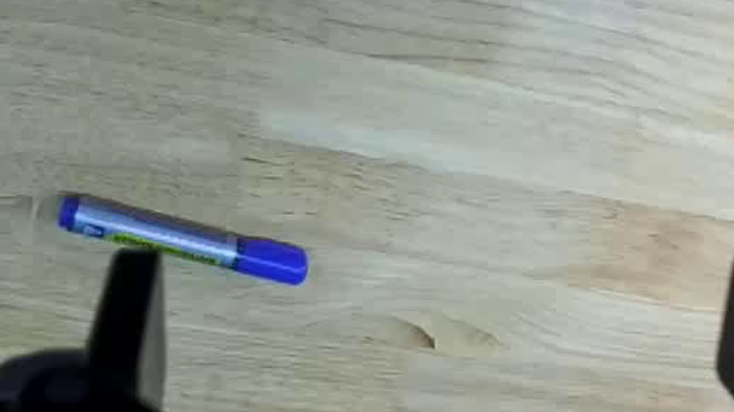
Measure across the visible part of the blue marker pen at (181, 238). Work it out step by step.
Physical span ≈ 12.8 cm
Opposite edges: (58, 209), (306, 268)
Span in pixels = √((306 - 58)² + (268 - 209)²) = 255 px
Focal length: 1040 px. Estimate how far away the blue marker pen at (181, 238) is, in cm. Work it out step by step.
Distance from the camera = focal length · physical span / span in pixels = 1040 · 12.8 / 255 = 52.2 cm
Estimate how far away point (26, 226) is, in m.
0.529
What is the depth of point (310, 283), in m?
0.552
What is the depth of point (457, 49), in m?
0.515
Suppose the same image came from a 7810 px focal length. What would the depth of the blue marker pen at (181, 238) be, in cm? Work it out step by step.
Distance from the camera = focal length · physical span / span in pixels = 7810 · 12.8 / 255 = 392.0 cm
